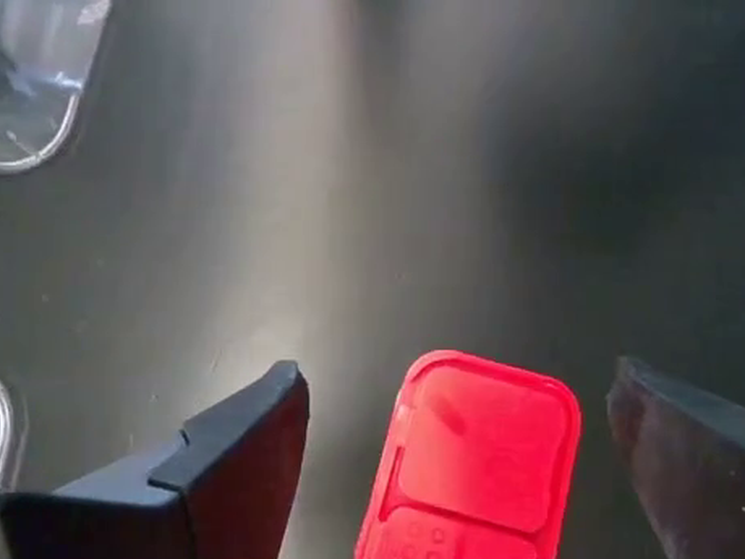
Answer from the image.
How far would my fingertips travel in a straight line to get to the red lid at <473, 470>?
3.2cm.

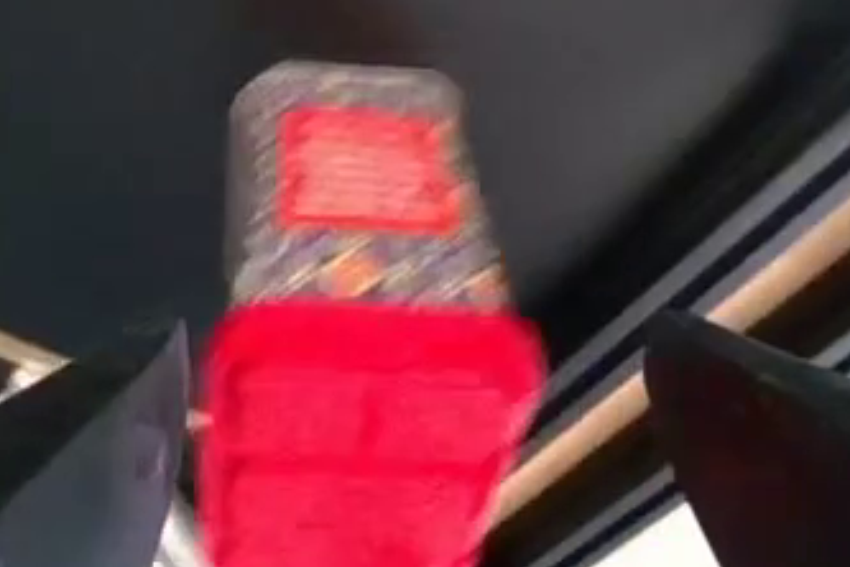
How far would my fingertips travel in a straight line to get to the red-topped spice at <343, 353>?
1.5cm.

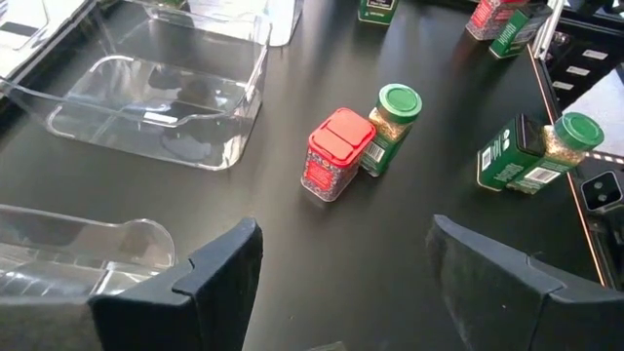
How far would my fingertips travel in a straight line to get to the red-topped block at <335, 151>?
18.9cm.

